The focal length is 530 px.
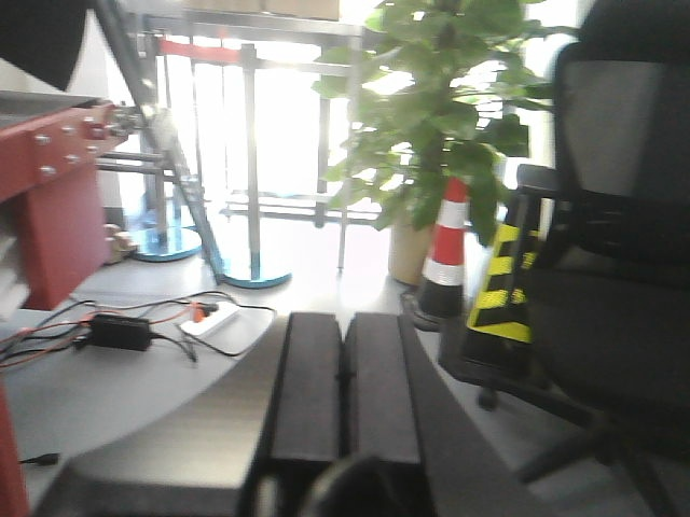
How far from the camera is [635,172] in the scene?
4.014ft

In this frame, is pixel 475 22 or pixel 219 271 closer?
pixel 475 22

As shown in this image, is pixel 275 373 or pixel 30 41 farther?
pixel 30 41

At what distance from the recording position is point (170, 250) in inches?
87.13

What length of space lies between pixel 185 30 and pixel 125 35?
0.770m

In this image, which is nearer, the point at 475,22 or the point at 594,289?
the point at 594,289

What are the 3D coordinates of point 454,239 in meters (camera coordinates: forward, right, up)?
(1.748, 0.395, -0.019)

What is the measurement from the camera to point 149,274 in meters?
2.079

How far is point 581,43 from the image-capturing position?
3.906ft

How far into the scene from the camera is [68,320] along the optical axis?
1754 mm

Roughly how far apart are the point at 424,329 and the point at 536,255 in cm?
59.2

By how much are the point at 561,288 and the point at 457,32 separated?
0.929 m

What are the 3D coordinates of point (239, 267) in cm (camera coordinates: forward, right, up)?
(209.9, -37.0, -13.3)

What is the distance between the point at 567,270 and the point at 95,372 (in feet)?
4.199

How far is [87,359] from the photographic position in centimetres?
156.8

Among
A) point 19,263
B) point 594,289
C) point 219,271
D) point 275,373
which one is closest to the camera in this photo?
point 275,373

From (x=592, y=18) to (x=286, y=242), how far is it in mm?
1563

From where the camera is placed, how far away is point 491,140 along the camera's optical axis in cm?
167.9

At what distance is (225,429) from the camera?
0.251ft

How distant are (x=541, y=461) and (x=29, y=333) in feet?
4.836

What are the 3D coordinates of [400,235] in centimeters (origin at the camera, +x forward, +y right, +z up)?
(200.6, 25.1, -0.5)

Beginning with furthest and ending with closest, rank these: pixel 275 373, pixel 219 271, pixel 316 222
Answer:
pixel 316 222, pixel 219 271, pixel 275 373

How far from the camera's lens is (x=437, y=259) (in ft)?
5.861
